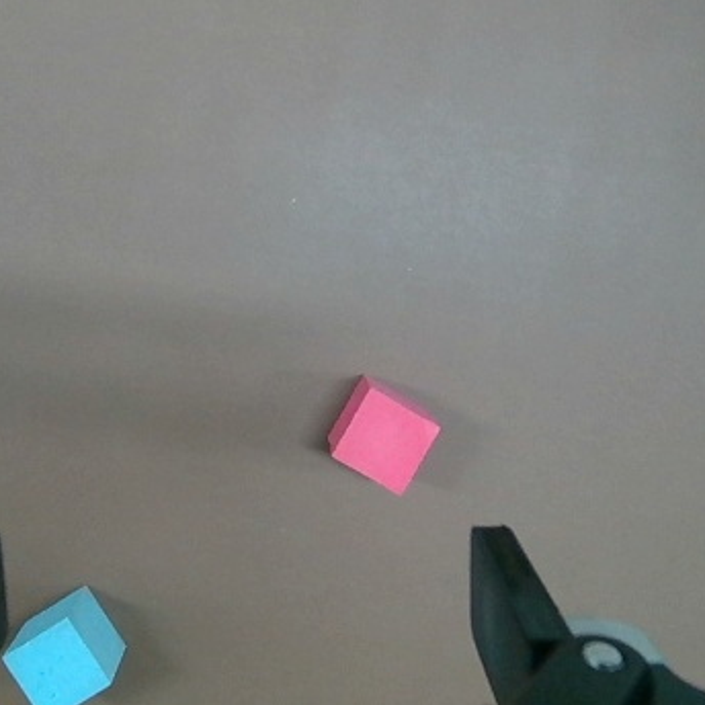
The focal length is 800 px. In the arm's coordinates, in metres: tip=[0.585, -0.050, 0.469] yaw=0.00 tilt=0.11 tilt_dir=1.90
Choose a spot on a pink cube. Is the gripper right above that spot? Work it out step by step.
Pink cube: at (384, 435)
Where the gripper would land: (295, 318)
Gap right in the image: about 0.065 m
Gap up in the image: about -0.080 m
Image right, in the arm's axes = (cos(yaw), sin(yaw)) = (cos(0.00), sin(0.00)) = (1.000, 0.000)
Image up, in the arm's axes = (-sin(yaw), cos(yaw)) = (0.000, 1.000)
Move = gap right * image right + gap up * image up = 0.065 * (1.000, 0.000) + (-0.080) * (0.000, 1.000) = (0.065, -0.080) m
New position = tip + move = (0.585, -0.050) + (0.065, -0.080) = (0.650, -0.130) m
Distance to move = sqrt(0.065^2 + (-0.080)^2) = 0.103 m
Lined up (within 0.02 m)? 0.103 >= 0.02, so no
